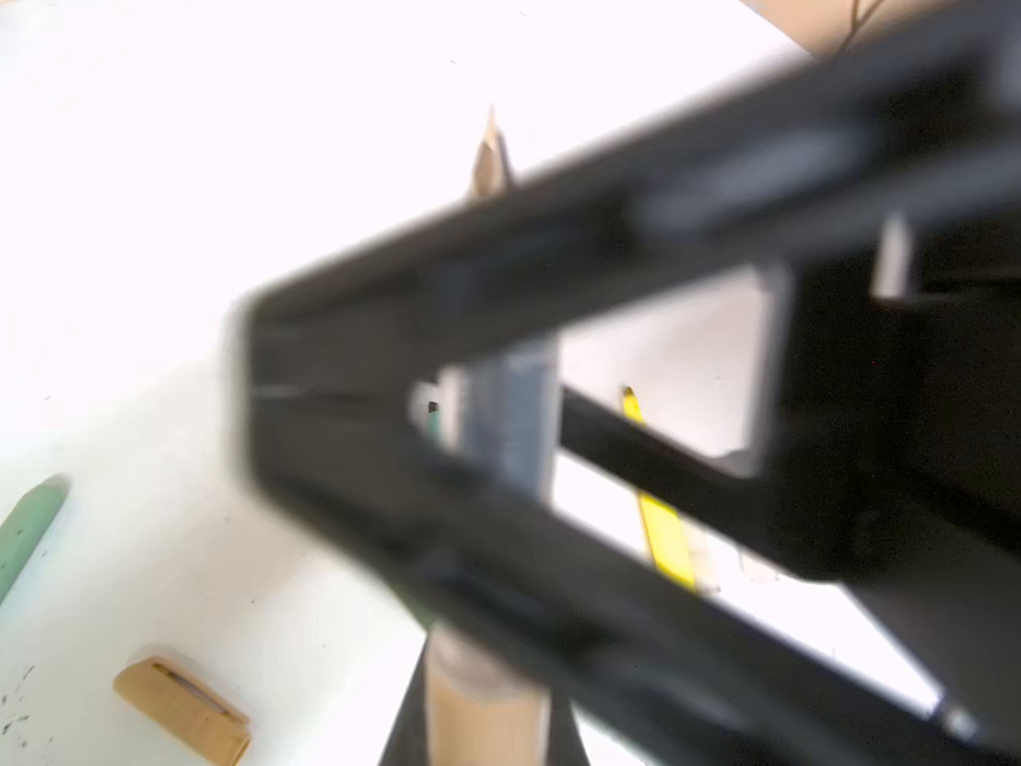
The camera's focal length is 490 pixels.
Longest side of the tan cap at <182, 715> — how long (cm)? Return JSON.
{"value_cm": 5.8}

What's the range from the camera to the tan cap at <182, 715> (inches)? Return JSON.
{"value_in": 7.6}

